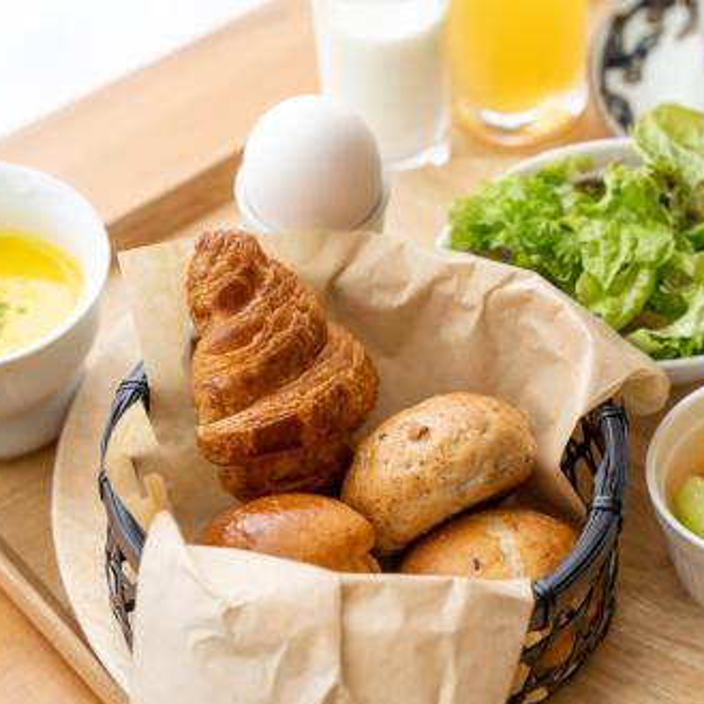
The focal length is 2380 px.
To grasp the croissant @ column 270, row 373, what opening width is needed?
I'd say 0.055 m.
